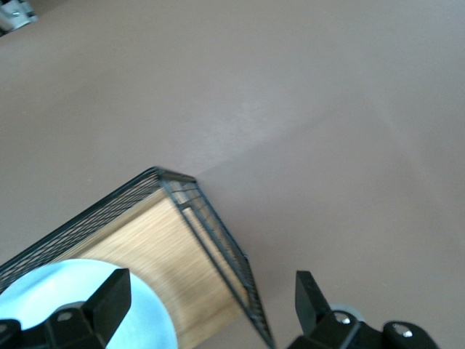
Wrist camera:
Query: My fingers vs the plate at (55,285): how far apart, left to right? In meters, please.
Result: It comes to 0.162m to the left.
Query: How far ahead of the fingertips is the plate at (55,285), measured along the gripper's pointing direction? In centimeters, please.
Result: Roughly 10.2cm ahead of the tips.
